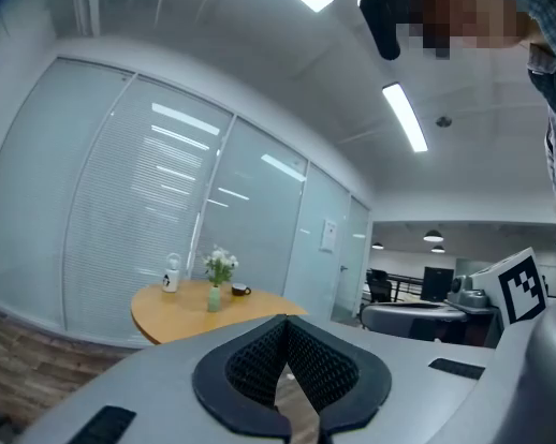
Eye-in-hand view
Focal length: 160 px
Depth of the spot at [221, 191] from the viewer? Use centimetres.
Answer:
143.0 centimetres
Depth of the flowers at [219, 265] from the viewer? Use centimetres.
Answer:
73.6 centimetres
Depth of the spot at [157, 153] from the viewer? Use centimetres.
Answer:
110.5 centimetres
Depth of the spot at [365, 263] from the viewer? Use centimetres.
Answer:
298.2 centimetres
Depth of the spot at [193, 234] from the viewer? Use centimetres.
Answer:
127.9 centimetres
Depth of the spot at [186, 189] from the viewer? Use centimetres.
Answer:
125.1 centimetres
